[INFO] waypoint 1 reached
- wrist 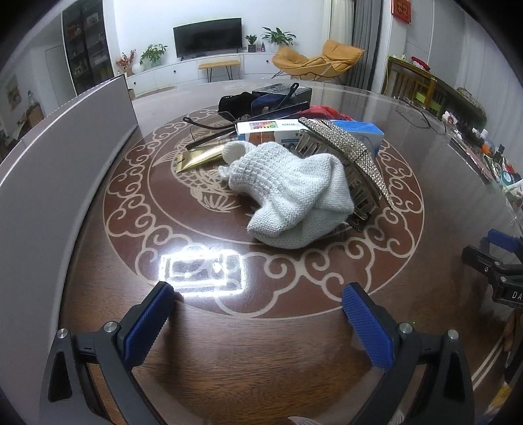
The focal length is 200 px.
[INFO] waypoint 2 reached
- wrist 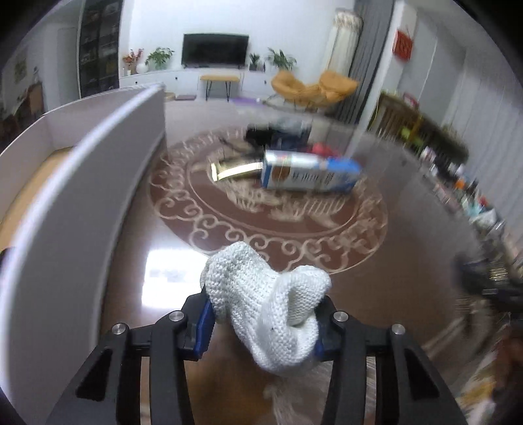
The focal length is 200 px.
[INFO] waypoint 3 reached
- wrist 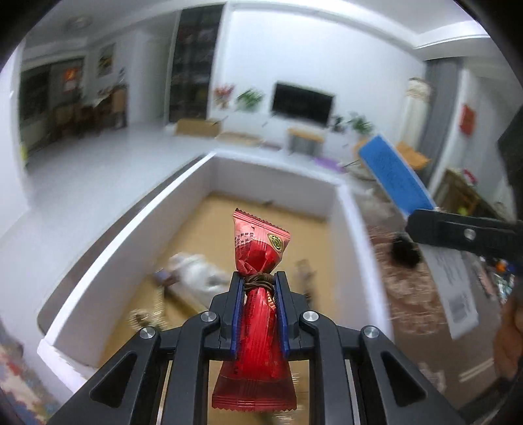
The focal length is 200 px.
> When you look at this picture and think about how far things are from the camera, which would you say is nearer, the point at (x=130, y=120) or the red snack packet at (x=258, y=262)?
The red snack packet at (x=258, y=262)
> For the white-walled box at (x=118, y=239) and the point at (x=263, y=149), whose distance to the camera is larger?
The point at (x=263, y=149)
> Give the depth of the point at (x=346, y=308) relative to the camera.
23.3 centimetres
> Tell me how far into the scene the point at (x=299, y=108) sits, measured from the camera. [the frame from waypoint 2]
169.1 centimetres
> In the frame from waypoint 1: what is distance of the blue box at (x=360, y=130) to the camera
15.2 centimetres
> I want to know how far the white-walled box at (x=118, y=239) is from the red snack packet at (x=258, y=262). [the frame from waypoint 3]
18.8 centimetres
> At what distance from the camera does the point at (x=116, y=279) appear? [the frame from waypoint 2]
14.4 centimetres
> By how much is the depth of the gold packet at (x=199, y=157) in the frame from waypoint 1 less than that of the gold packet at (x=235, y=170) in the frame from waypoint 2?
7.9 centimetres
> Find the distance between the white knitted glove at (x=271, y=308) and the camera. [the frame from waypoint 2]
7.7 centimetres
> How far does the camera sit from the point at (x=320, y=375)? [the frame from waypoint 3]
4.7 centimetres
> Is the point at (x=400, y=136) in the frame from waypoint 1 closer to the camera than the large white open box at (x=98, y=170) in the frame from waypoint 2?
Nope
